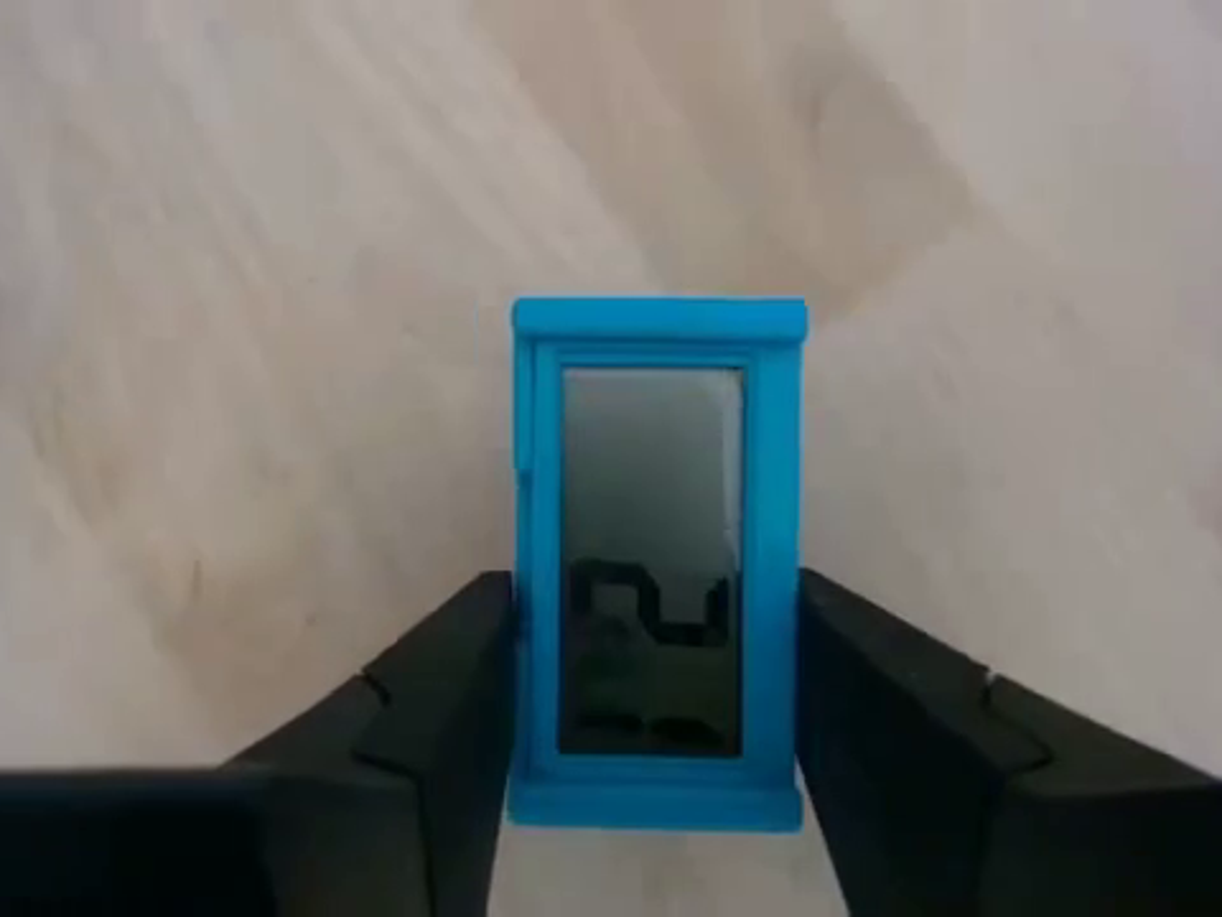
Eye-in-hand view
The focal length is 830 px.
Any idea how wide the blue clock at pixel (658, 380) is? About 3.3 centimeters.
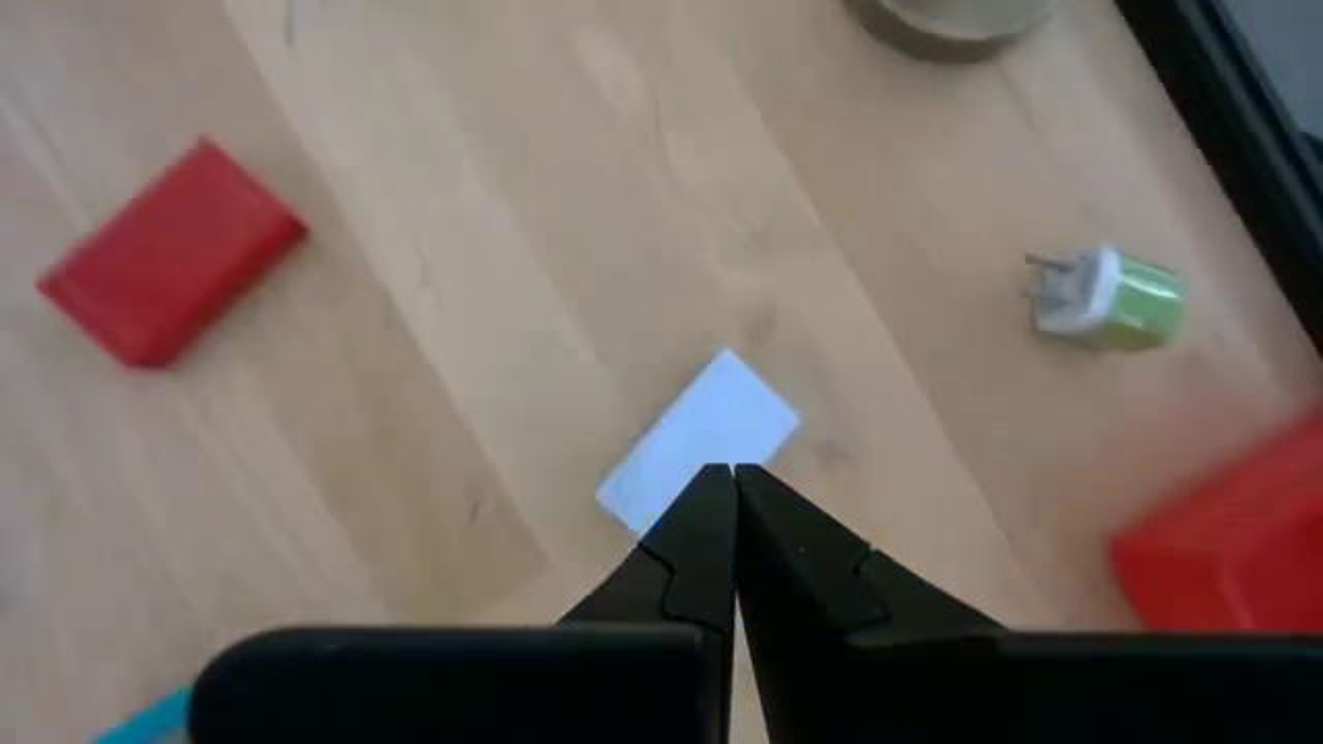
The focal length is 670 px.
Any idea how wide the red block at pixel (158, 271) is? About 3.8 centimeters.
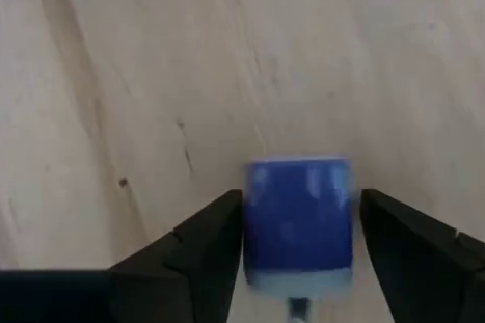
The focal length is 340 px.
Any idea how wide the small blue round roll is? About 2.8 centimeters.
